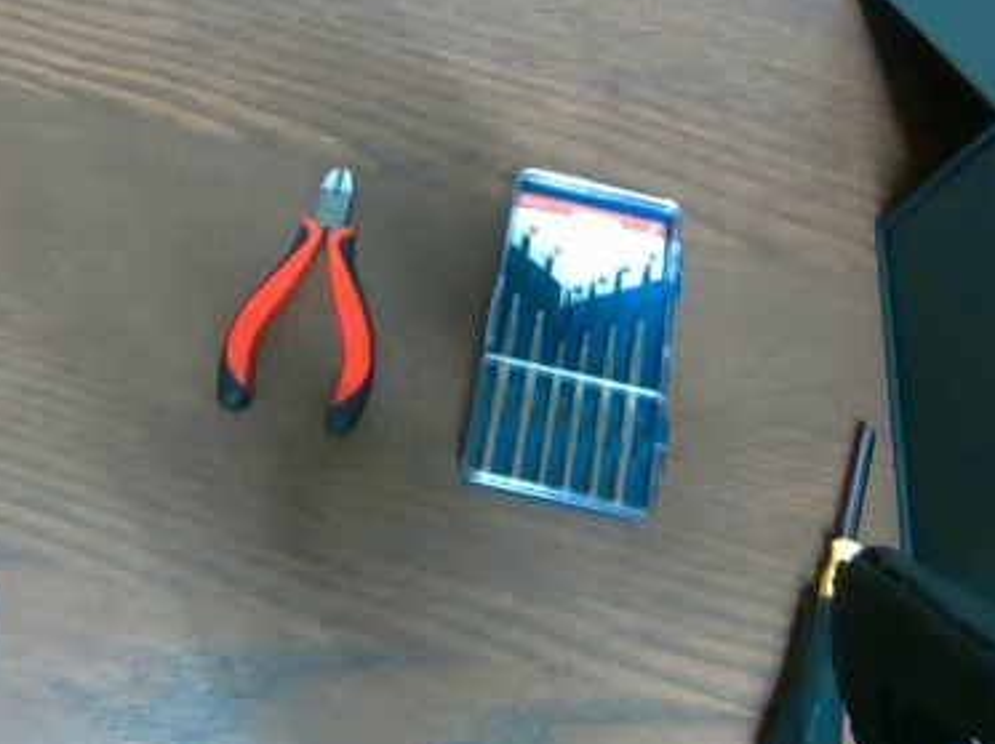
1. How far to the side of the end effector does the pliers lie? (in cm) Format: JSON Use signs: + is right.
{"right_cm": -3.4}
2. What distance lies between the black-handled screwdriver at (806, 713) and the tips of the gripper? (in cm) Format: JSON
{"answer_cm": 25.9}
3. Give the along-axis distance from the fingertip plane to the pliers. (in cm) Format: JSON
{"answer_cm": 25.2}
